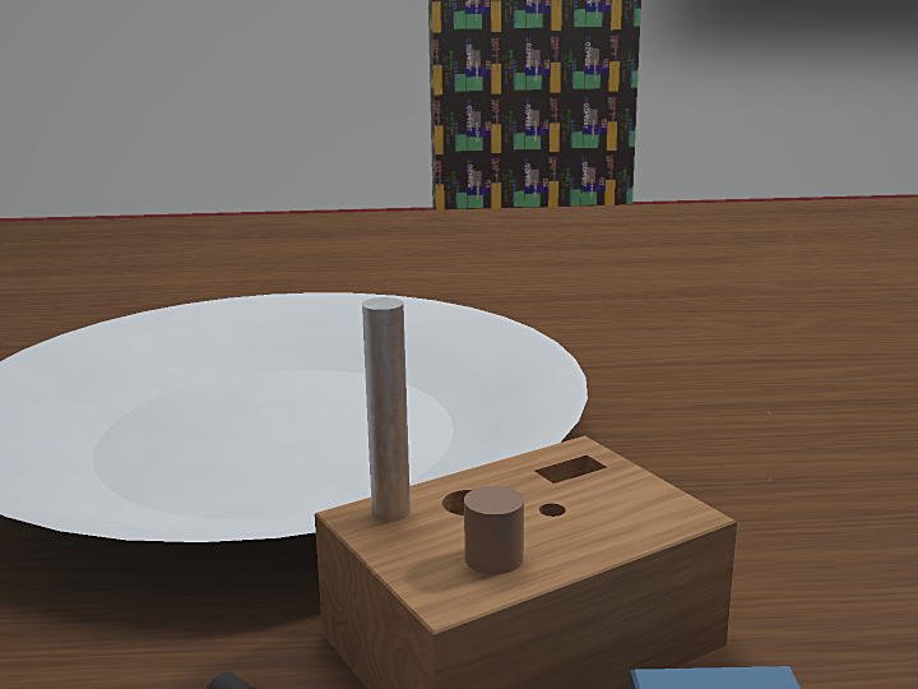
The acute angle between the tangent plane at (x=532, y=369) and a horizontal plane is 27 degrees.
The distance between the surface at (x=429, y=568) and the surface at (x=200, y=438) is 17.4 cm.
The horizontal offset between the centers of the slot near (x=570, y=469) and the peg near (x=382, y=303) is 5.3 cm.
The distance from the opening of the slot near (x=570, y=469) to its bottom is 0.6 cm.
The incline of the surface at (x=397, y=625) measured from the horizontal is 90 degrees.
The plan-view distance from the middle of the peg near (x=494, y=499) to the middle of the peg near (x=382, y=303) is 3.4 cm.
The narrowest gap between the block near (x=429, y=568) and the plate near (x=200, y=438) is 0.5 cm.
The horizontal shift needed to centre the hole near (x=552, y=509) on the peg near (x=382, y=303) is 4.1 cm.
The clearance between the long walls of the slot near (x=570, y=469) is 0.9 cm.
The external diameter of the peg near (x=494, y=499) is 1.4 cm.
